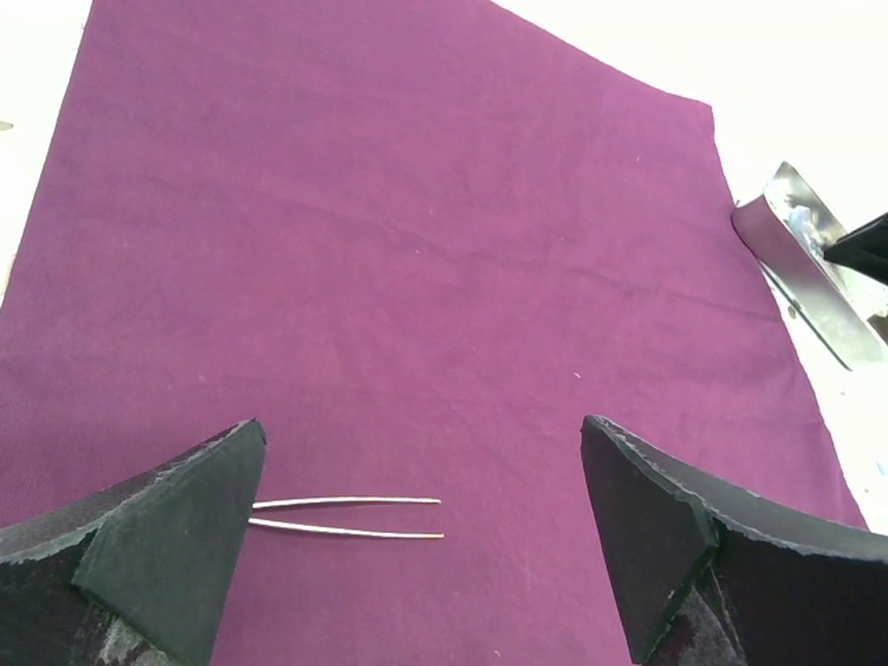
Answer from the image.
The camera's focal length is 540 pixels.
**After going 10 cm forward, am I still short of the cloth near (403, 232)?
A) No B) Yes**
B)

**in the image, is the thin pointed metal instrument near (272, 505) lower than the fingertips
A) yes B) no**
A)

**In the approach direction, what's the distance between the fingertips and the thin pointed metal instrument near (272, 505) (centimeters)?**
2.1 cm

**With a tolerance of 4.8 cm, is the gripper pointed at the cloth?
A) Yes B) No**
B)

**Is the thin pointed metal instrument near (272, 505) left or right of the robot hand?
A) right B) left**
B)

